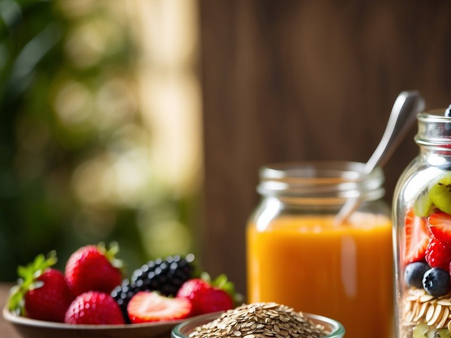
**Find the depth of the metal spoon in jar at pixel 389,140. Use cm. A rough figure will do. Answer in JSON.**
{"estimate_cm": 68}

**Of the two, the spot at pixel 382,34 and the spot at pixel 271,273, which one is farther back? Answer in JSON.**
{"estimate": "spot at pixel 382,34"}

**Depth of the spot at pixel 409,79 minus depth of the glass jar of orange juice at pixel 326,251? Use cm. A rough figure will do. Answer in JSON.**
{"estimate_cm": 23}

**Between the glass jar of orange juice at pixel 326,251 and the spot at pixel 382,34, what's the distance? Use cm. A rough figure will do. Answer in JSON.**
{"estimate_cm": 28}

**Is the spot at pixel 450,60 less than 200 centimetres out from the lens? Answer in JSON.**
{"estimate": true}

**How far is the spot at pixel 409,79 away from the metal spoon in jar at pixel 389,140? Use cm. A rough figure will do. Answer in JSON.**
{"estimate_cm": 23}

**If you stretched a string from the spot at pixel 271,273 straight to the spot at pixel 450,60, how long would it be? Use cm. A rough figure will do. Answer in JSON.**
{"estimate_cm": 29}

